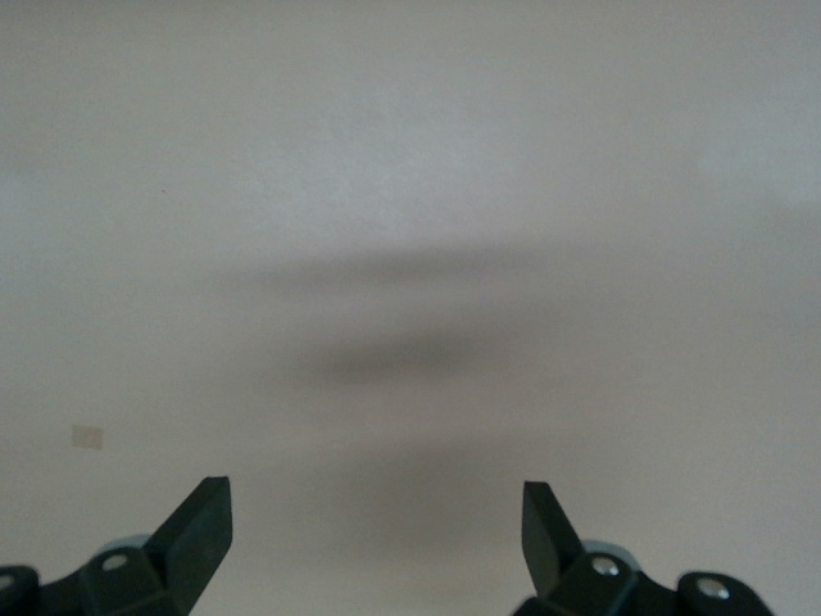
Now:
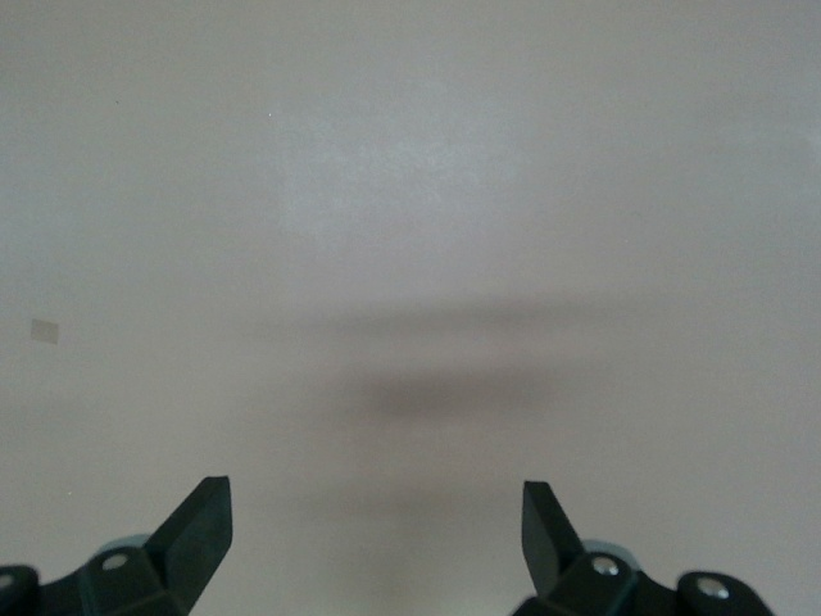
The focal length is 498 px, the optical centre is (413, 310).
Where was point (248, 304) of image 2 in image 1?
[314, 400]
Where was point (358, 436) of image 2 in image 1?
[431, 527]
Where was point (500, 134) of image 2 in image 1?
[579, 217]
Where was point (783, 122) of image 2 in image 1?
out of view
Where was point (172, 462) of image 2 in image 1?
[233, 565]
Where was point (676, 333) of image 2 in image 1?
[747, 408]
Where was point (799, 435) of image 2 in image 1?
out of view
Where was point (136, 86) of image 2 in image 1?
[187, 172]
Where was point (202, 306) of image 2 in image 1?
[263, 403]
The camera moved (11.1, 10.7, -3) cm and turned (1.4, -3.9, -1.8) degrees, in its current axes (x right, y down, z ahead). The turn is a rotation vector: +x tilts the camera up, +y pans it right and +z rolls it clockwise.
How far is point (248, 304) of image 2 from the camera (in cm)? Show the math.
In image 1: (314, 400)
Lens distortion: small
Corrected for the turn = (314, 400) rotated by (-1.4, 3.9, 1.8) degrees = (346, 409)
Shift in y = 409 - 304 = 105 px
Pixels from centre = 409 - 310 = 99 px
Depth = (focal length * move down - pixels from centre * move ahead) / shift = (498 * 10.7 - 99 * (-3)) / 105 = (5328.6 - (-297)) / 105 = 5625.6 / 105 = 53.6 cm
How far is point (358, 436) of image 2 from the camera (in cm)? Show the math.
In image 1: (431, 527)
Lens distortion: small
Corrected for the turn = (431, 527) rotated by (-1.4, 3.9, 1.8) degrees = (458, 544)
Shift in y = 544 - 436 = 108 px
Pixels from centre = 544 - 310 = 234 px
Depth = (focal length * move down - pixels from centre * move ahead) / shift = (498 * 10.7 - 234 * (-3)) / 108 = (5328.6 - (-702)) / 108 = 6030.6 / 108 = 55.8 cm
